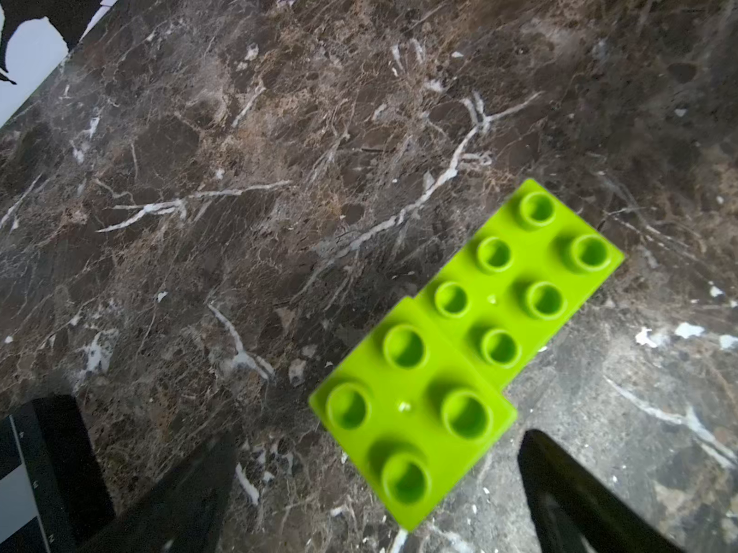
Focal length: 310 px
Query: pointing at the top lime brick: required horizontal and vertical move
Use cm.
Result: right by 0.8, then up by 3.7
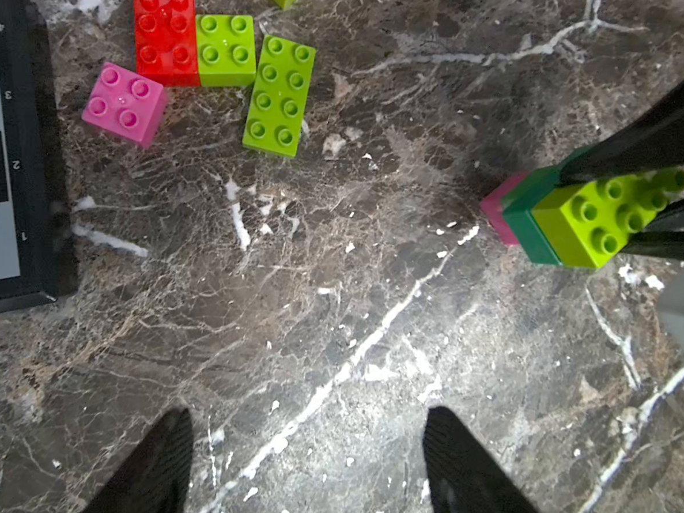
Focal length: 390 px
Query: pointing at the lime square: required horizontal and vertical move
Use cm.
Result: left by 4.2, then up by 6.3
